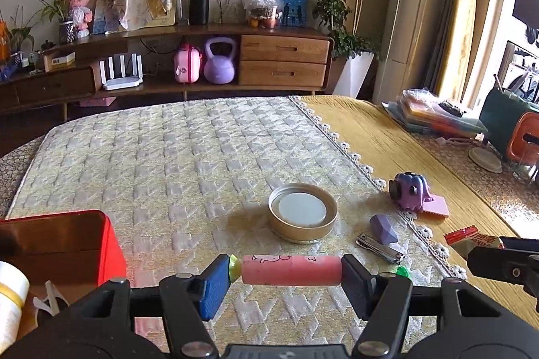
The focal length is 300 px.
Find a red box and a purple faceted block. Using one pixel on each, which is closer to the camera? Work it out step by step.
Red box: pixel (44, 239), depth ≈ 22.1 cm
Purple faceted block: pixel (383, 229), depth ≈ 31.8 cm
Comparison: 22.1 < 31.8
Answer: red box
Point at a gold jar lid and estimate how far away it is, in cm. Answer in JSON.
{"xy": [303, 211], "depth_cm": 32.1}
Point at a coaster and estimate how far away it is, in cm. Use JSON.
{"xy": [486, 159], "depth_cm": 52.0}
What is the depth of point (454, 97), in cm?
152.8
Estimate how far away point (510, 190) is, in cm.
45.7
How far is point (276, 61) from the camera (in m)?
1.538
